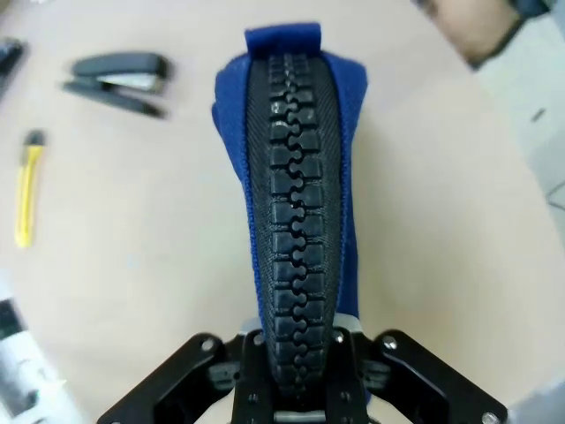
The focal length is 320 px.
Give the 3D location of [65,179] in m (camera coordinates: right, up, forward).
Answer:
(-0.237, 0.042, 0.295)

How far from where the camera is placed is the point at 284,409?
8.6cm

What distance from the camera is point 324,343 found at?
0.086 m

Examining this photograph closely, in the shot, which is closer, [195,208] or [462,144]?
[462,144]

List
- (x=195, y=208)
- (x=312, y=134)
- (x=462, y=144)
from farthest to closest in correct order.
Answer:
(x=195, y=208), (x=462, y=144), (x=312, y=134)

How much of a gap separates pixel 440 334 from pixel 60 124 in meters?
0.434

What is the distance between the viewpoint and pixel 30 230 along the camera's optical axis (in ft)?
1.036

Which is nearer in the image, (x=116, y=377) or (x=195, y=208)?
(x=195, y=208)

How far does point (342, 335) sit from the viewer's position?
106 millimetres

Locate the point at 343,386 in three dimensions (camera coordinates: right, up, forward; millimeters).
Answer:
(18, -48, 83)

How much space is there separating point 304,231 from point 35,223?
0.384 meters

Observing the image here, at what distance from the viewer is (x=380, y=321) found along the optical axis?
0.787ft

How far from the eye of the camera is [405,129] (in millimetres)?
225

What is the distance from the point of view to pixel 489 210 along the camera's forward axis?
0.709 feet

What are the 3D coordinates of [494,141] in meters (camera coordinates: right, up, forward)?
(0.167, 0.060, 0.210)

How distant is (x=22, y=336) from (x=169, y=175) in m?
0.367

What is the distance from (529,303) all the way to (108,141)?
415 millimetres

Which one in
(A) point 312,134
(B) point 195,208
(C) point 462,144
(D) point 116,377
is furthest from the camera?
(D) point 116,377

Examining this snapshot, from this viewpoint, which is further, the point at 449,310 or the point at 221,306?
the point at 221,306

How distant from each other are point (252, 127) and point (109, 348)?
0.330m

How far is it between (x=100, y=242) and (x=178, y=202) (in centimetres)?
10.5

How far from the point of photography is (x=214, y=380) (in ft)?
0.325

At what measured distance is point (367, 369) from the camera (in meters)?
0.097
